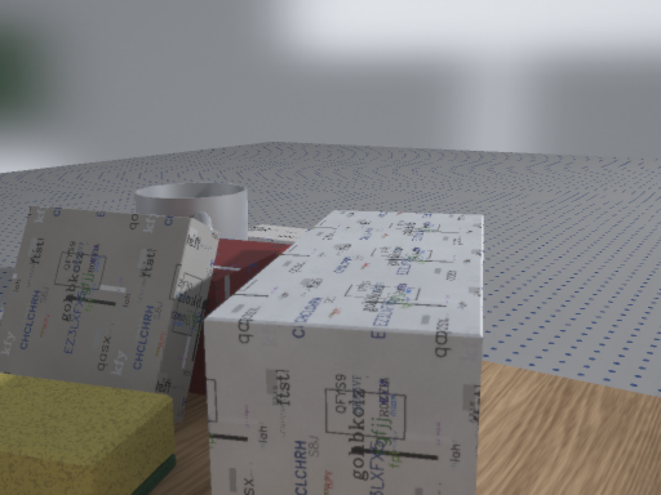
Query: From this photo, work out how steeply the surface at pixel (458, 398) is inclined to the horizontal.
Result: About 90°
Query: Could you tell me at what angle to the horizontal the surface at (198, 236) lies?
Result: About 90°
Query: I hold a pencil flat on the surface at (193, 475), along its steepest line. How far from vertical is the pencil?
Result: About 90°
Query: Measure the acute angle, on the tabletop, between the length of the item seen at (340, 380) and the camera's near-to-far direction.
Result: About 12°
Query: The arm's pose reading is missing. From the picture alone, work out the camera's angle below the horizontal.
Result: About 13°
